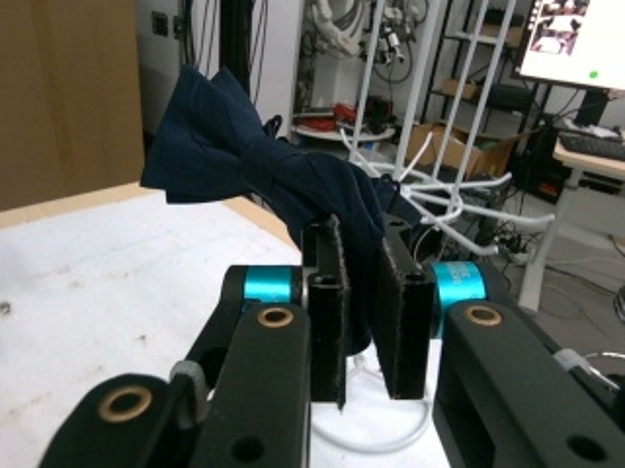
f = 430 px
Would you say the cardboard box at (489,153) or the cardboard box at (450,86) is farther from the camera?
cardboard box at (450,86)

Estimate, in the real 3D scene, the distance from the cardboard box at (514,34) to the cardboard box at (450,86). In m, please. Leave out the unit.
0.492

